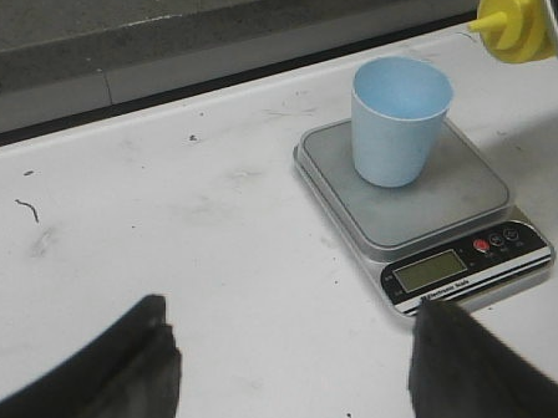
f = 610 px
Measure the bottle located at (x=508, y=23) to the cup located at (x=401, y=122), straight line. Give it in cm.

About 9.3 cm.

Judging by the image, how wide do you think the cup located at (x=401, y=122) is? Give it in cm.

About 6.6 cm.

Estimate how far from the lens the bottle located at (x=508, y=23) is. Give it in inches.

About 15.8 in.

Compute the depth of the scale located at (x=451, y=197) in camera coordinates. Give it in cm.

About 48.9 cm.

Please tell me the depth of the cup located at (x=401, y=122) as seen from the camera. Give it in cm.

About 42.6 cm.

